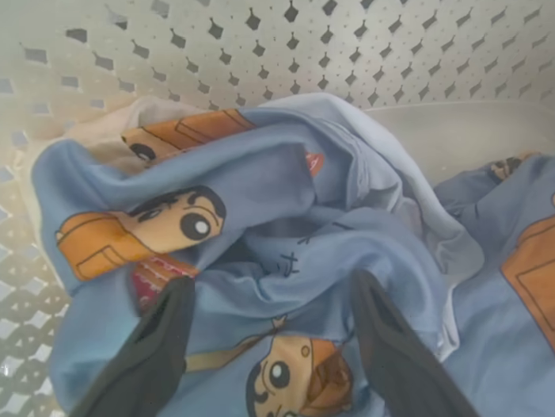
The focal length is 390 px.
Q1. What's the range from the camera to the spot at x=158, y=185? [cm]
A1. 10.9 cm

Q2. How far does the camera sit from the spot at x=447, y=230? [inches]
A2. 4.9 in

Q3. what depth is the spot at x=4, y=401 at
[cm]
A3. 13.9 cm

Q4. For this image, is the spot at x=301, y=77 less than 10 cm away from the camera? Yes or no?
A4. no

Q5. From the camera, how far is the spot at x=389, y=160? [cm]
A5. 12.5 cm

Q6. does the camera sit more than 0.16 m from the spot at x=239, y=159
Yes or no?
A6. no

